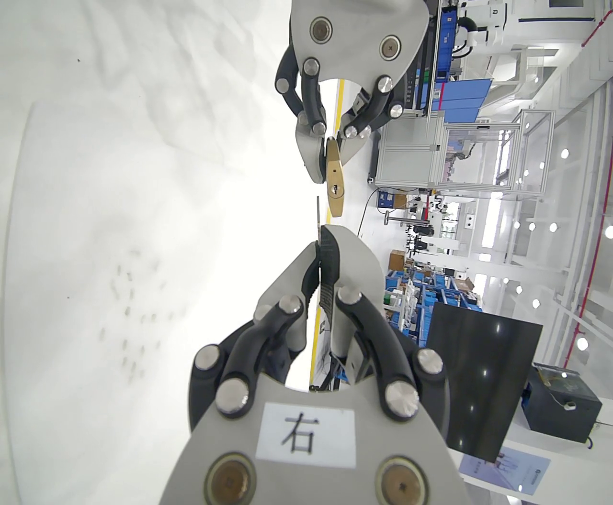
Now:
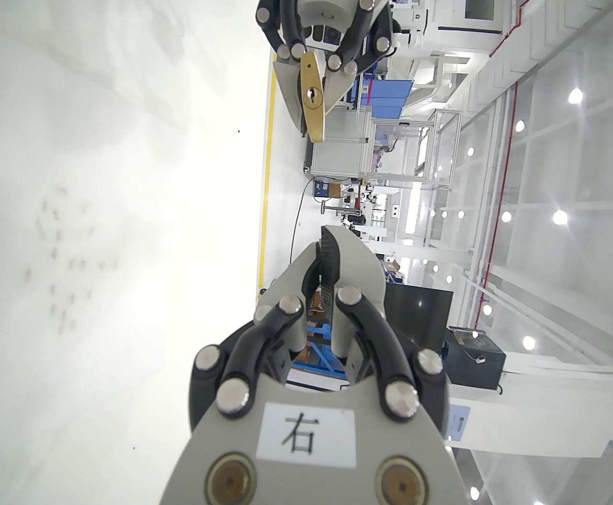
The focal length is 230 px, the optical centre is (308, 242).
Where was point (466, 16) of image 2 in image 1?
[551, 5]
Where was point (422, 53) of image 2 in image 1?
[502, 48]
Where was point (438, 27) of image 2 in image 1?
[519, 20]
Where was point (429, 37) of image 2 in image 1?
[509, 31]
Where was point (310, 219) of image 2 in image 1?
[373, 231]
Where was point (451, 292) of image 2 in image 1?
[540, 326]
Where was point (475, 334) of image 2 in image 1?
[565, 374]
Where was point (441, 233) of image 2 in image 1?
[527, 248]
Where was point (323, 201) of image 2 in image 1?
[387, 211]
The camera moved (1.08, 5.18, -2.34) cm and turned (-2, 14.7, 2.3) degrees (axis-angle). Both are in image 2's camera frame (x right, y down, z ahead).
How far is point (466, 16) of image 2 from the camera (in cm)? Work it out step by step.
Same point in image 1: (551, 5)
Lens distortion: too large to triangulate
Estimated depth ≈ 522.1 cm
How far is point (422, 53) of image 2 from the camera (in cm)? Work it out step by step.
Same point in image 1: (502, 48)
Lens distortion: too large to triangulate
Estimated depth ≈ 604.0 cm
